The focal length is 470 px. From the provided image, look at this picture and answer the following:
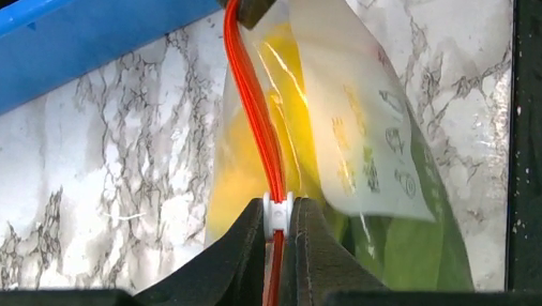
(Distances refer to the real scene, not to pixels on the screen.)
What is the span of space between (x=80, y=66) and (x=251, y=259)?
386 mm

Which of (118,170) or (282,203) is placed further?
(118,170)

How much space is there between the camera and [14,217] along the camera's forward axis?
1.423 ft

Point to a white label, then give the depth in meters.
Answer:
[356, 140], 0.177 meters

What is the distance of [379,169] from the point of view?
7.01 inches

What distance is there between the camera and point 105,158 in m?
0.426

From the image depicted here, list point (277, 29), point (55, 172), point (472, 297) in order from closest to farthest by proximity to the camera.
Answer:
point (472, 297)
point (277, 29)
point (55, 172)

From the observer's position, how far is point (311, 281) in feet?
0.273

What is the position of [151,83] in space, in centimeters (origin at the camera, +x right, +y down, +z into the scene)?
(-10.8, -6.3, 43.4)

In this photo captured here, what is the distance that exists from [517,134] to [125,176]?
12.86 inches

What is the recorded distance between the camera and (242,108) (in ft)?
0.583

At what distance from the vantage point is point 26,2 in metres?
0.324

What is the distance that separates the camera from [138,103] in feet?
1.418

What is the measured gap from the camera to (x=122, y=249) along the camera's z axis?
0.400m

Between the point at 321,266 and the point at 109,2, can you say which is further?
the point at 109,2

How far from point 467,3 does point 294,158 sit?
289mm

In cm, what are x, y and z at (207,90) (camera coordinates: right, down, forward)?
(-5.6, -5.6, 41.8)

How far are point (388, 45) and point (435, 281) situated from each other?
0.826 ft
